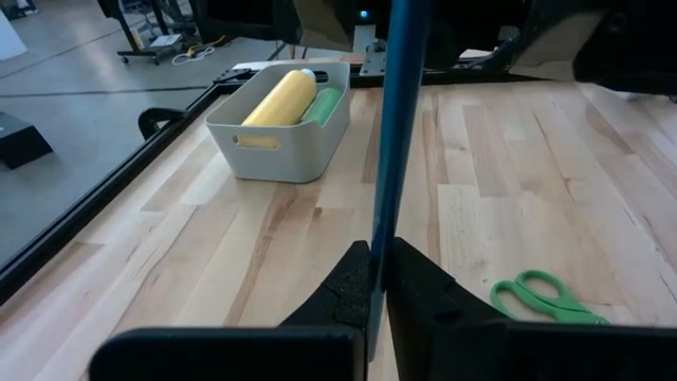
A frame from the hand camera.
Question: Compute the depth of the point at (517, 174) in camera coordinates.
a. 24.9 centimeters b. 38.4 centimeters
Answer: b

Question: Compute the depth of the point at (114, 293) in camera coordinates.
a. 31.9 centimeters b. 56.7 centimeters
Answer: a

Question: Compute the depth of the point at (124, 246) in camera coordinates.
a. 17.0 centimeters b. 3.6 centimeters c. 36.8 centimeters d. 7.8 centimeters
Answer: c

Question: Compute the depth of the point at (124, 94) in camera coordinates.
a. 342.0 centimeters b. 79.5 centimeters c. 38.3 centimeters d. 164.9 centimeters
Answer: a

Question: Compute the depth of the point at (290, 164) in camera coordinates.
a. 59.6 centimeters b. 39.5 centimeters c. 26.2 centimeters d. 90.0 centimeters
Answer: b

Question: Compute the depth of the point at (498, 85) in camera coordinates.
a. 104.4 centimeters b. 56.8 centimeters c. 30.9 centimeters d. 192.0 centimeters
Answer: b

